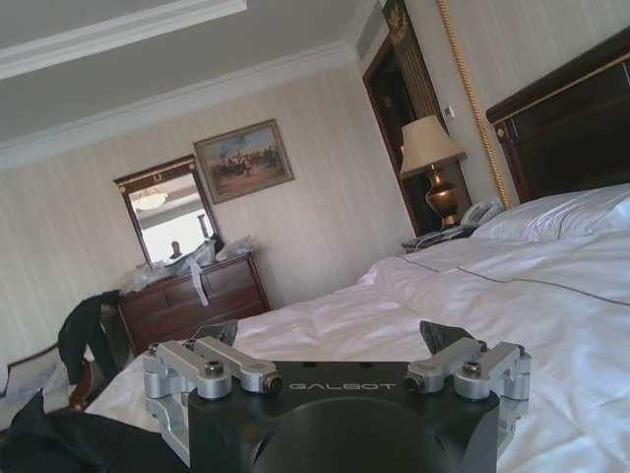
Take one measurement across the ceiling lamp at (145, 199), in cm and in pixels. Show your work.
Real size: about 28.1 cm
Edges: (134, 199), (165, 199)
Size in pixels = 165 - 134 = 31 px
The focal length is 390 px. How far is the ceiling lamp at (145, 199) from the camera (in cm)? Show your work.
Distance = focal length * real size / size in pixels = 390 * 28.1 / 31 = 353.5 cm
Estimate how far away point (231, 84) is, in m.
3.65
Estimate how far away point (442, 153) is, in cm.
235.8
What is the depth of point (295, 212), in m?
3.73
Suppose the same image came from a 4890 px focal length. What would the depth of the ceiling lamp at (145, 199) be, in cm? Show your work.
Distance = focal length * real size / size in pixels = 4890 * 28.1 / 31 = 4432.5 cm
